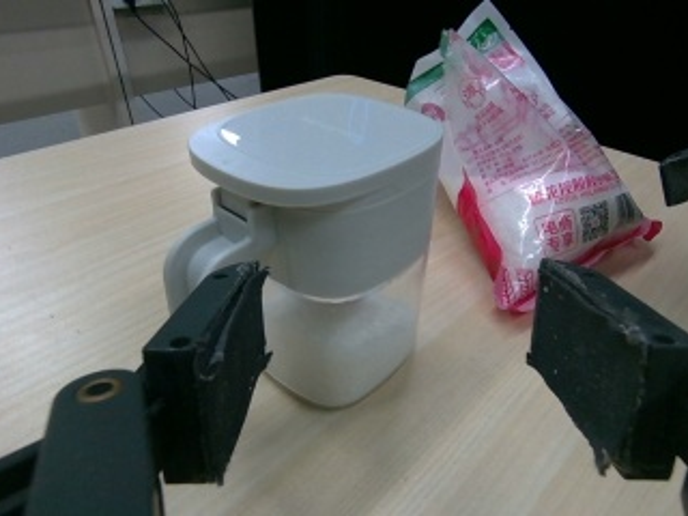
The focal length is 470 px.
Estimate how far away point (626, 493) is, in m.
0.181
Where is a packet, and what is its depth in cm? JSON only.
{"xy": [538, 194], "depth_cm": 26.5}
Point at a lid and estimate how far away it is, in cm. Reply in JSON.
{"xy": [314, 149], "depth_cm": 15.7}
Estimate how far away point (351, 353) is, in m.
0.189
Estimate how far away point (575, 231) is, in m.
0.263
